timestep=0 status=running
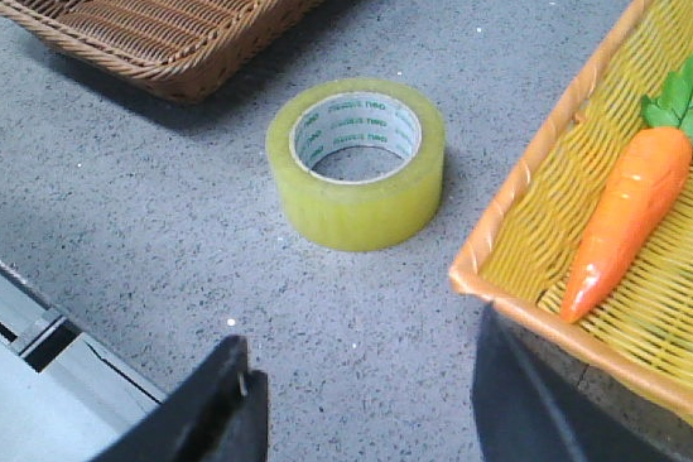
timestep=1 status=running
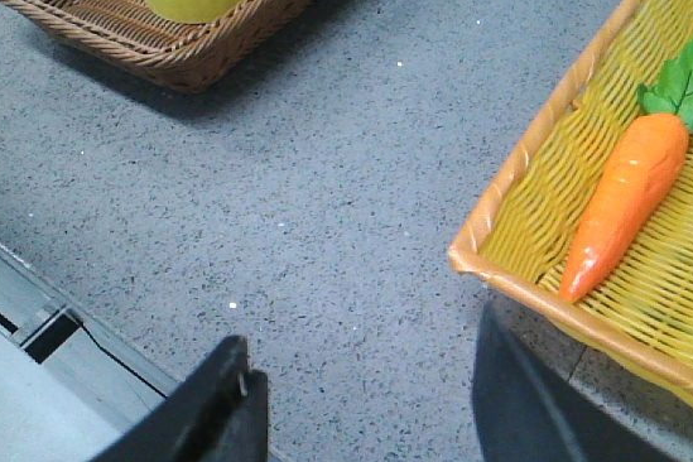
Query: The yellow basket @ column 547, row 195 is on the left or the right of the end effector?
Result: right
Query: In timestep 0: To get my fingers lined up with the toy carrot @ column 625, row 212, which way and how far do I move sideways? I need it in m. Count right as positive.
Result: 0.14
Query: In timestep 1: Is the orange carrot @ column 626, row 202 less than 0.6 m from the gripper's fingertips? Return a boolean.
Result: True
